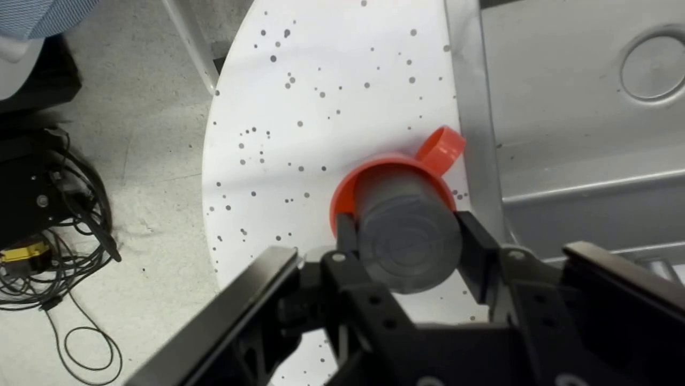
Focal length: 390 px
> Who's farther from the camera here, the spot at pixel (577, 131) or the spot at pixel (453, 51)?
spot at pixel (577, 131)
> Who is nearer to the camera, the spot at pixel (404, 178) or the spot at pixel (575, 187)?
spot at pixel (404, 178)
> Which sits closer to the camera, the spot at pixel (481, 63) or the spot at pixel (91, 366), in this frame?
spot at pixel (481, 63)
